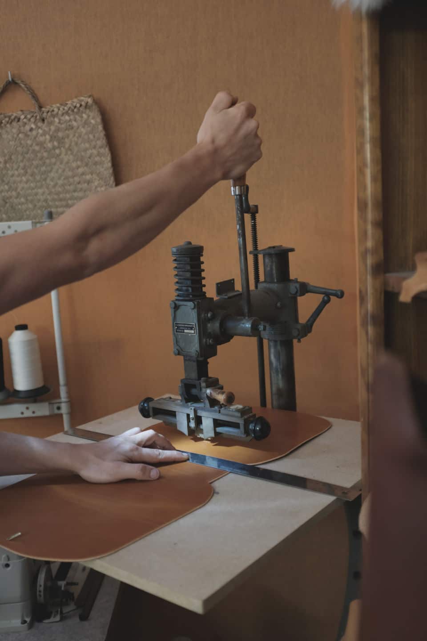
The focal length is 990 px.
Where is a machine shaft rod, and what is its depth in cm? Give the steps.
Location: (258, 338)
Endpoints: (254, 211), (263, 406)
Apparent span = √((263 − 254)² + (406 − 211)²) = 195 px
Physical span ≈ 33.3 cm
Depth = focal length × physical span / apparent span = 990 × 33.3 / 195 = 169.1 cm
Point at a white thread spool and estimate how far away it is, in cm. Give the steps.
Location: (26, 363)
Endpoints: (20, 325), (30, 397)
Apparent span = √((30 − 20)² + (397 − 325)²) = 73 px
Physical span ≈ 15.5 cm
Depth = focal length × physical span / apparent span = 990 × 15.5 / 73 = 210.2 cm
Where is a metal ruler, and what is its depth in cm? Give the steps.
Location: (246, 471)
Endpoints: (65, 432), (356, 494)
Apparent span = √((356 − 65)² + (494 − 432)²) = 298 px
Physical span ≈ 42.5 cm
Depth = focal length × physical span / apparent span = 990 × 42.5 / 298 = 141.2 cm
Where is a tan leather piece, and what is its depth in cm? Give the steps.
Location: (253, 449)
Endpoints: (175, 447), (328, 429)
Apparent span = √((328 − 175)² + (447 − 429)²) = 154 px
Physical span ≈ 24.0 cm
Depth = focal length × physical span / apparent span = 990 × 24.0 / 154 = 154.3 cm
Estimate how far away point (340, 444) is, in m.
1.534
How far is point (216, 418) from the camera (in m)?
1.524
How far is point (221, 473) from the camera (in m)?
1.434
